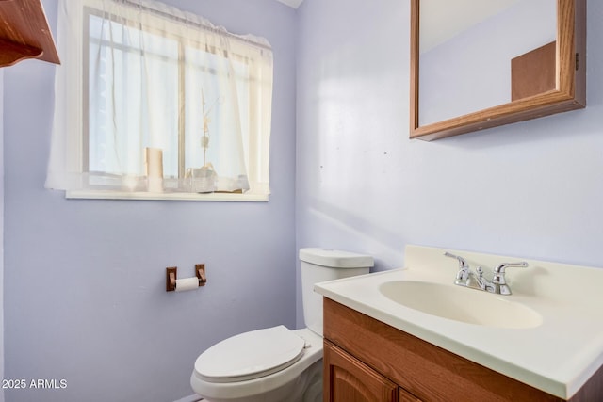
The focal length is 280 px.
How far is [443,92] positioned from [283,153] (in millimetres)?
1109

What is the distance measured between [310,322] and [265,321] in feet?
1.75

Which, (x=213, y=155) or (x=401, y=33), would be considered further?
(x=213, y=155)

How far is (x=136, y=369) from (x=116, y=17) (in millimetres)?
1777

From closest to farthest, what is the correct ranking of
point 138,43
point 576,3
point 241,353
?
point 576,3 < point 241,353 < point 138,43

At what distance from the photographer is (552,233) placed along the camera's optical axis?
31.9 inches

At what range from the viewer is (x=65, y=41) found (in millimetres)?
1252

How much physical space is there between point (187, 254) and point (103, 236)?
1.35 ft

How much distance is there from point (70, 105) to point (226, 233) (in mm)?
973

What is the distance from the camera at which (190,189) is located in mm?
1515

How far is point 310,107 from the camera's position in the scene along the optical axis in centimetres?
182

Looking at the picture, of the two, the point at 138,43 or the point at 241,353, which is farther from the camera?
the point at 138,43

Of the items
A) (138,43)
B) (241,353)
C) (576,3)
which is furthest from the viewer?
(138,43)

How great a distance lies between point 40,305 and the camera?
124 cm

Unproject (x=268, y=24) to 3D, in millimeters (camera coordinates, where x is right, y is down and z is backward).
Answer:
(-224, -1188, -1859)

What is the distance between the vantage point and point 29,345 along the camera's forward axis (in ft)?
4.02

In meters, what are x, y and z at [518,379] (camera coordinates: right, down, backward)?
(0.36, 0.30, -0.46)

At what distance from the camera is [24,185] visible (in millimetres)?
1220

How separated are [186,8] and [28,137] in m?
1.04

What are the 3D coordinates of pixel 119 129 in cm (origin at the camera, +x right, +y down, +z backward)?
(-89, -35, -136)

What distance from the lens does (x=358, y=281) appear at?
0.97 m

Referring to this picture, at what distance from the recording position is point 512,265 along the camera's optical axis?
2.68ft
